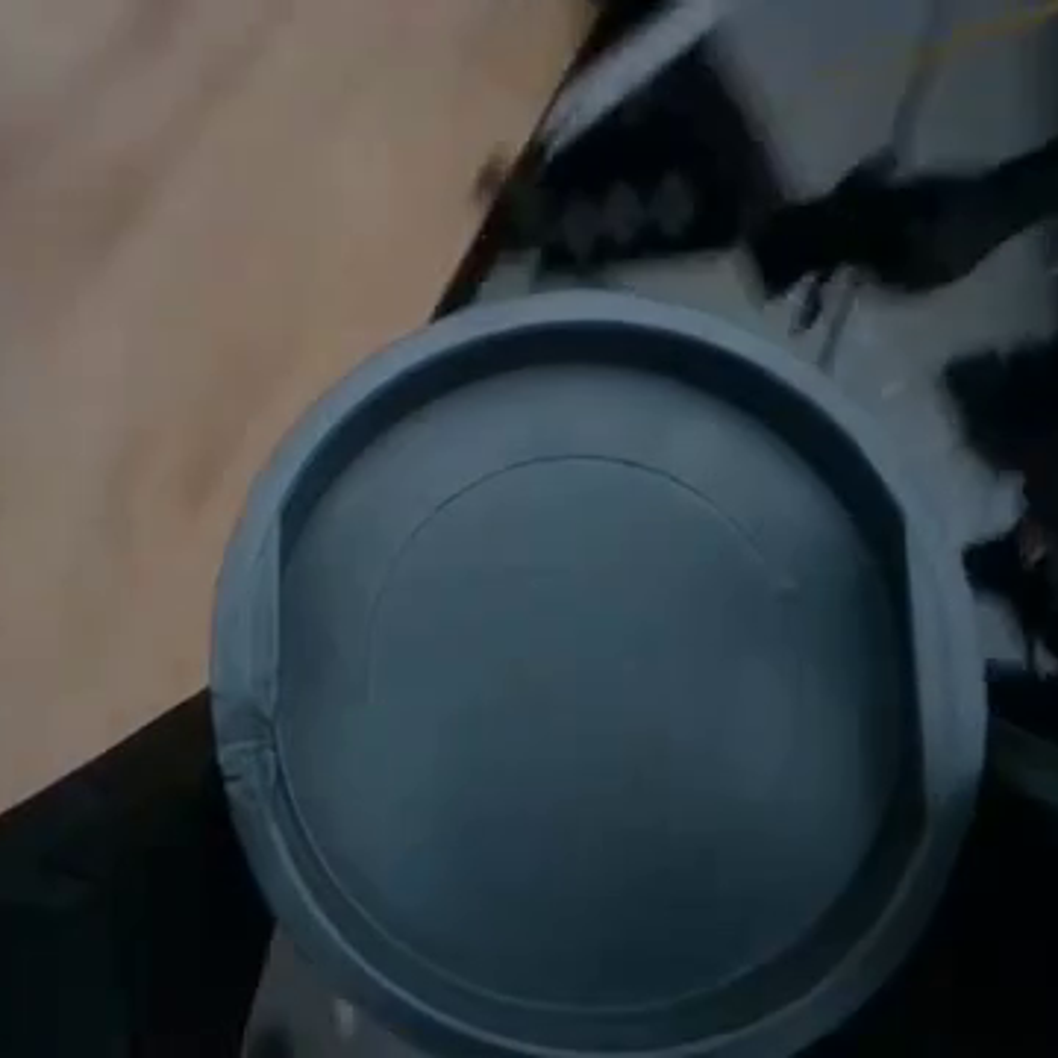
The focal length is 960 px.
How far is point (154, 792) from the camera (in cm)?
6.9
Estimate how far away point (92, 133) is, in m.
0.380
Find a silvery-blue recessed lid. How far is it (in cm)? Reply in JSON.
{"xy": [595, 674], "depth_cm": 9.1}
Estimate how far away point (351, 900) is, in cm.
8.6
